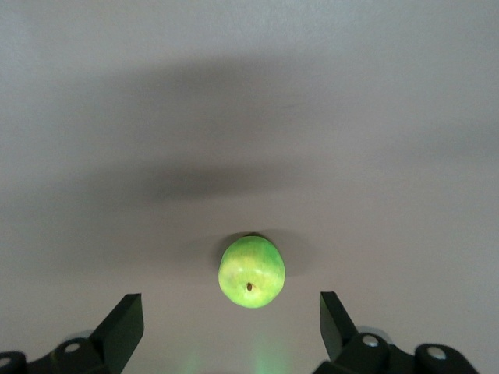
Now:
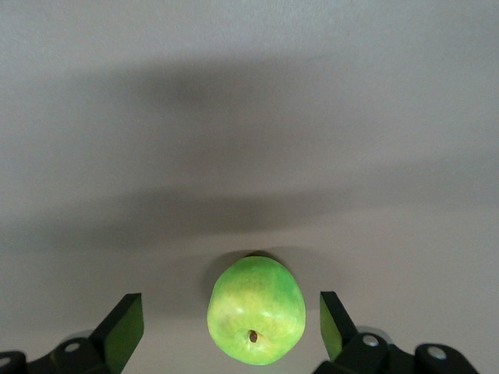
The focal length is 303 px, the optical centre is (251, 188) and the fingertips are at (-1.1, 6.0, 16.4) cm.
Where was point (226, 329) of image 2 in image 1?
[231, 282]
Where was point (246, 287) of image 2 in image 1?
[244, 254]
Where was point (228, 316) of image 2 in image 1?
[233, 273]
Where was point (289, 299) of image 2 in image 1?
[273, 262]
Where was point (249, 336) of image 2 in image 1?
[246, 287]
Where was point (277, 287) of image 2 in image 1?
[265, 254]
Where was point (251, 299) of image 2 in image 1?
[248, 261]
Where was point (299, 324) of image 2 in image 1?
[280, 278]
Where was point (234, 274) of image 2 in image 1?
[236, 246]
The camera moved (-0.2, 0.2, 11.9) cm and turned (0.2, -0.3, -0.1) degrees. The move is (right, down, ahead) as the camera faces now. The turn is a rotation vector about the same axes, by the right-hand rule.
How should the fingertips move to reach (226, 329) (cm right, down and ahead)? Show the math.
Match in image 1: (231, 282)
Lens distortion: small
Corrected for the turn = (231, 282) rotated by (-0.2, 0.3, 0.1) degrees = (232, 283)
Shift in y = 283 − 329 = -46 px
Pixels from centre = 283 − 188 = 95 px
Depth = (focal length × move down − pixels from centre × move ahead) ÷ shift = (303 × 0.2 − 95 × 11.9) ÷ (-46) = (60.6 − 1130.5) ÷ (-46) = -1069.9 ÷ (-46) = 23.3 cm
Right of the camera ≈ -1.9 cm
Down from the camera ≈ 11.0 cm
Offset = (right, down, depth) − fingertips = (-1.9, 11.0, 23.3) − (-1.1, 6.0, 16.4) = (-0.8, 5.0, 6.9) cm
Between the fingers? no
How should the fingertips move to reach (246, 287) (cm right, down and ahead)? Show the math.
Match in image 1: (244, 254)
Lens distortion: small
Corrected for the turn = (244, 254) rotated by (-0.2, 0.3, 0.1) degrees = (245, 255)
Shift in y = 255 − 287 = -32 px
Pixels from centre = 255 − 188 = 67 px
Depth = (focal length × move down − pixels from centre × move ahead) ÷ shift = (303 × 0.2 − 67 × 11.9) ÷ (-32) = (60.6 − 797.3) ÷ (-32) = -736.7 ÷ (-32) = 23.0 cm
Right of the camera = (x − centre x) × depth ÷ focal length = (246 − 251) × 23.0 ÷ 303 = -0.4 cm
Down from the camera = (y − centre y) × depth ÷ focal length = (287 − 188) × 23.0 ÷ 303 = 7.5 cm
Offset = (right, down, depth) − fingertips = (-0.4, 7.5, 23.0) − (-1.1, 6.0, 16.4) = (0.7, 1.5, 6.6) cm
Between the fingers? no
